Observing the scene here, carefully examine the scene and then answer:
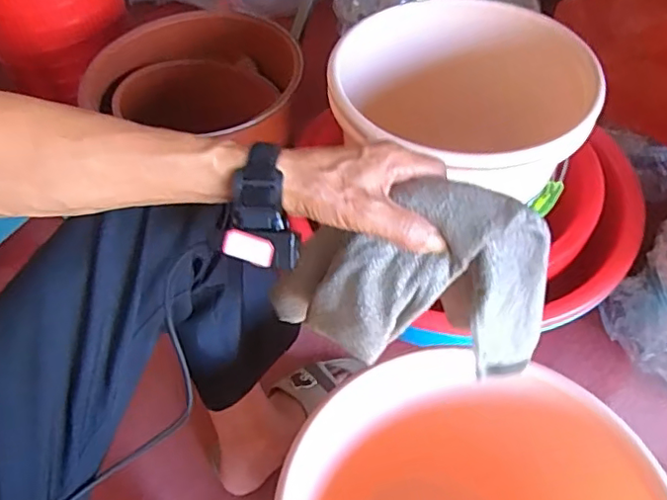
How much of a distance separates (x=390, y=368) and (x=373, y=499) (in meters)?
0.390

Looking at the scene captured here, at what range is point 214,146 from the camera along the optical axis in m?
0.399

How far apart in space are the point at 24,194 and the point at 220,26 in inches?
27.34

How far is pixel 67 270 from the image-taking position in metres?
0.470

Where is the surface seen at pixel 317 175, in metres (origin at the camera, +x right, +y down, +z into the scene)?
(-0.011, -0.053, 0.407)

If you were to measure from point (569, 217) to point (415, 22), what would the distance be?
356mm

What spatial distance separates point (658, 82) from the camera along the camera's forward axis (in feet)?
3.132

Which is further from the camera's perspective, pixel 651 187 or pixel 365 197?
pixel 651 187

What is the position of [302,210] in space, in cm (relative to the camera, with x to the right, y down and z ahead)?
(-2.3, -2.9, 41.9)

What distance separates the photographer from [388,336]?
0.439 metres

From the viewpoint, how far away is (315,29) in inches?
58.30

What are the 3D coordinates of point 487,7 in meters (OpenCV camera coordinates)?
(0.222, -0.351, 0.838)

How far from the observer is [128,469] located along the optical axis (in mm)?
797

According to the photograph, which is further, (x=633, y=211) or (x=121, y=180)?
(x=633, y=211)

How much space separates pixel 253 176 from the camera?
1.311ft

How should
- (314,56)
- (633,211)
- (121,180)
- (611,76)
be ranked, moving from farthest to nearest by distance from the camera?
(314,56)
(611,76)
(633,211)
(121,180)

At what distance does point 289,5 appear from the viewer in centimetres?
142.5

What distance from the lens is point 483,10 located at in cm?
83.9

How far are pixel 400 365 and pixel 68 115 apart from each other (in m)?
0.376

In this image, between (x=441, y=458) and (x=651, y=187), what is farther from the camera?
(x=651, y=187)

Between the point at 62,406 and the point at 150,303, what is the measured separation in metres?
0.109

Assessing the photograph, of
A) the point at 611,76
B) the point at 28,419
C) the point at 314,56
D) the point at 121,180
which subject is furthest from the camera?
the point at 314,56

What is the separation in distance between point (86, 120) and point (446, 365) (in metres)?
0.397
